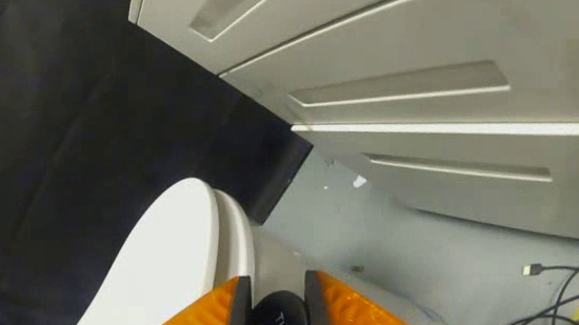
Question: Is the surface at (74,238) in excess of 80 in from the lens? Reply YES or NO.
Answer: NO

Question: Is the surface at (164,76) in excess of 18 in from the lens? Reply YES or NO.
Answer: YES

Question: Is the surface at (159,177) in excess of 30 in from the lens? Reply YES or NO.
Answer: YES

Question: Is the surface at (83,40) in excess of 50 in from the lens? Reply YES or NO.
Answer: NO

Question: Is the surface at (559,249) in excess of 10 in from the lens? Reply YES or NO.
Answer: YES

